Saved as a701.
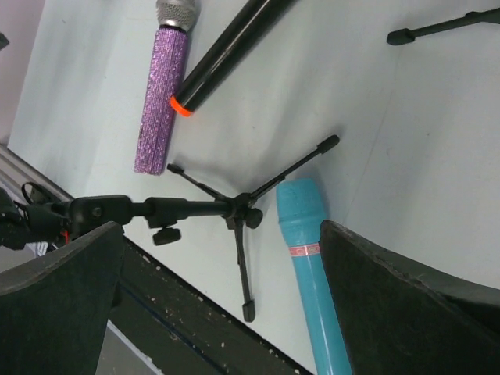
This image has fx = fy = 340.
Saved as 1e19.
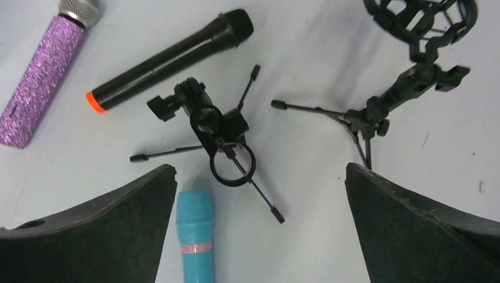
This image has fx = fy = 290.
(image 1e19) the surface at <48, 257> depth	63 mm
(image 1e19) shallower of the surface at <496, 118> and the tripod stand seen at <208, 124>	the tripod stand seen at <208, 124>
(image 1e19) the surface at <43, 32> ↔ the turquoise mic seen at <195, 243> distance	387 mm
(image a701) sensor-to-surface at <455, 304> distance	68 mm
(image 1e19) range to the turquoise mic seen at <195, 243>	337 mm
